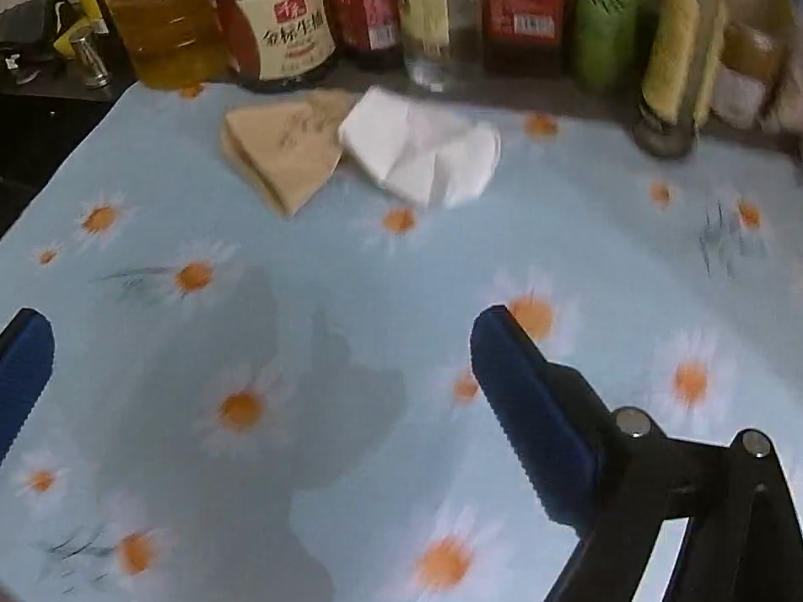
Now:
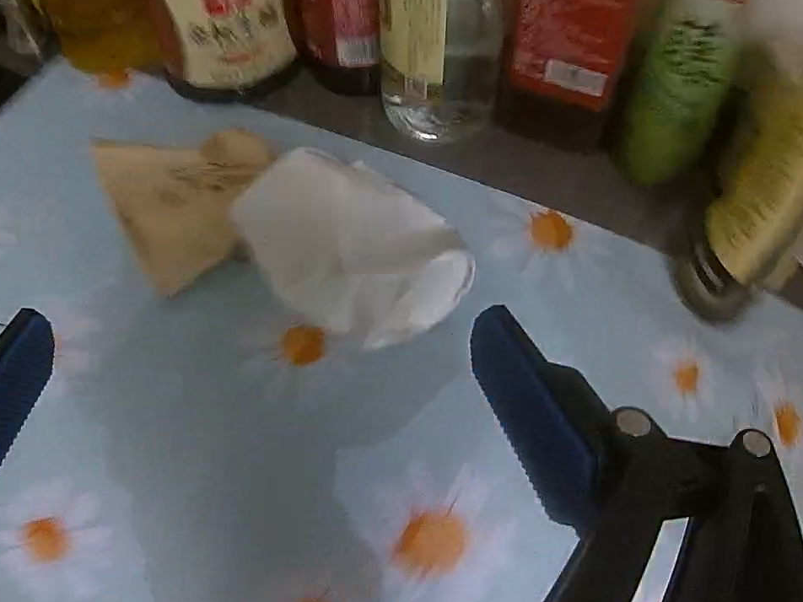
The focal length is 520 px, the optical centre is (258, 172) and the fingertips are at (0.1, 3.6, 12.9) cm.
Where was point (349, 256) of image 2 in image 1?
[424, 152]
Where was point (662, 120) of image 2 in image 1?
[597, 40]
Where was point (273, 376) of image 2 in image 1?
[386, 242]
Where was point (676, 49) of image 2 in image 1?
out of view
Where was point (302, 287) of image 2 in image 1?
[398, 174]
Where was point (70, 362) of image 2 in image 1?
[224, 277]
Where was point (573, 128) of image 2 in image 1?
[541, 64]
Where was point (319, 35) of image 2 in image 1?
[354, 29]
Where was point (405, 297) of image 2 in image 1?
[461, 177]
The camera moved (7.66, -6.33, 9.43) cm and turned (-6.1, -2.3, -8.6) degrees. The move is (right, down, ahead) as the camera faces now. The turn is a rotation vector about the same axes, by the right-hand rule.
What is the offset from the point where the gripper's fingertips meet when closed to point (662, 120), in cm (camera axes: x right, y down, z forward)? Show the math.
Same point in image 1: (597, 40)
Lens distortion: too large to triangulate
Depth by eye ≈ 19.4 cm
Right of the camera ≈ 19.6 cm
Down from the camera ≈ -2.5 cm
From the fingertips = (right, down, depth) - fingertips = (19.6, -2.5, 19.4) - (0.1, 3.6, 12.9) = (19.5, -6.1, 6.5) cm
Between the fingers? no
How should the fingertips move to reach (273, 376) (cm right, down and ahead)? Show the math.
Same point in image 1: (386, 242)
Lens distortion: small
Without the rotation = (386, 242) rotated by (6.1, 2.3, 8.6) degrees = (399, 207)
Disparity in y = 207 - 376 = -169 px
Pixels from centre = 207 - 172 = 35 px
Depth = (focal length × move down - pixels from centre × move ahead) / disparity = (520 × (-6.33) - 35 × 9.43) / (-169) = (-3291.6 - 330.05) / (-169) = -3621.65 / (-169) = 21.4 cm
Right of the camera ≈ 0.7 cm
Down from the camera ≈ 8.9 cm
From the fingertips = (right, down, depth) - fingertips = (0.7, 8.9, 21.4) - (0.1, 3.6, 12.9) = (0.6, 5.3, 8.5) cm
Between the fingers? no
